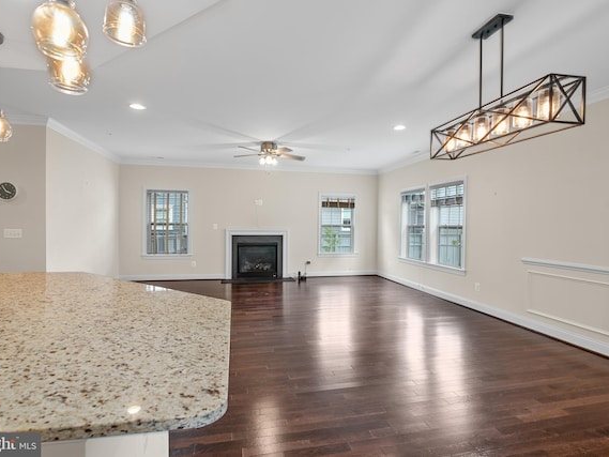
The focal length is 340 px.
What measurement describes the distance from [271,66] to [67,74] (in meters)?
1.74

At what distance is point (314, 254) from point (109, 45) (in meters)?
6.22

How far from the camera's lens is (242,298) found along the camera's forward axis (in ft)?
19.5

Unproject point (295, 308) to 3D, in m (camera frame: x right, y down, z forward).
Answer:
(-0.13, 1.24, 5.23)

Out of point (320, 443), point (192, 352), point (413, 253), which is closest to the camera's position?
point (192, 352)

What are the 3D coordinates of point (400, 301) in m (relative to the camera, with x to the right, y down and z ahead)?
(1.66, 1.25, 5.77)

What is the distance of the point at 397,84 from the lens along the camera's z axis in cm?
329

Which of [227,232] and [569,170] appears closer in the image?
[569,170]

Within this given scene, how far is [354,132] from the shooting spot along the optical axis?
5.04 metres

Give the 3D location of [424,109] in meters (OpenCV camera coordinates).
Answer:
(1.45, -1.43, 4.05)

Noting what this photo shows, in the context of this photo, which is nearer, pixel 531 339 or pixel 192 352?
pixel 192 352

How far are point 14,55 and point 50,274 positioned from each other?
6.44 ft

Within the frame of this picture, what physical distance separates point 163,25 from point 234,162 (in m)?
5.19

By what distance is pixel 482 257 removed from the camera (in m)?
5.08

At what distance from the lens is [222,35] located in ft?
8.23

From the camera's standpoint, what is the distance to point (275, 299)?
589cm

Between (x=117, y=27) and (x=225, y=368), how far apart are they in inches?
50.5

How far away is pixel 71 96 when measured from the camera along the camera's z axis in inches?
147

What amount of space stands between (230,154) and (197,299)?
17.7 feet

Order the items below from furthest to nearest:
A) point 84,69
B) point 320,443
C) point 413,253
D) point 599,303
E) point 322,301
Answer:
point 413,253 > point 322,301 > point 599,303 > point 320,443 > point 84,69

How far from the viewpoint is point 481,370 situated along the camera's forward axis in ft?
10.0

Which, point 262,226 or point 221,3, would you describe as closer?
point 221,3

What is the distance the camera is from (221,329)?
47.2 inches
